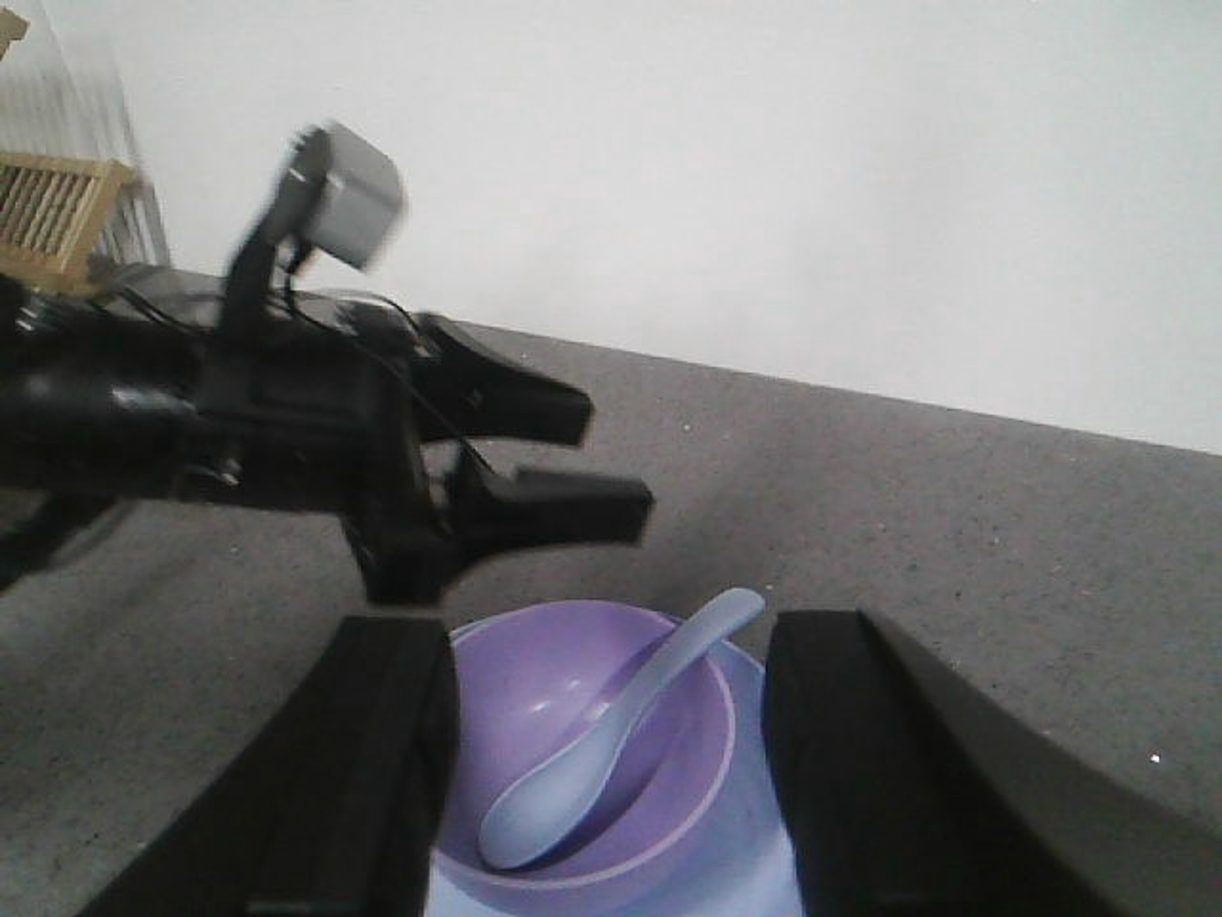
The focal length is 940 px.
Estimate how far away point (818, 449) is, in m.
0.62
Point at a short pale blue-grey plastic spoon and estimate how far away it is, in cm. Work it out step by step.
Position in the image: (608, 734)
Edge pixels: (488, 860), (756, 593)
Size in pixels = √((756 − 488)² + (860 − 593)²) = 378 px
Real size ≈ 14.9 cm
Depth = focal length × real size / size in pixels = 940 × 14.9 / 378 = 37.1 cm
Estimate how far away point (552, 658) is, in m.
0.43
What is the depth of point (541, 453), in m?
0.64
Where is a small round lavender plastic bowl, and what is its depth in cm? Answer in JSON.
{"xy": [556, 690], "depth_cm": 42.7}
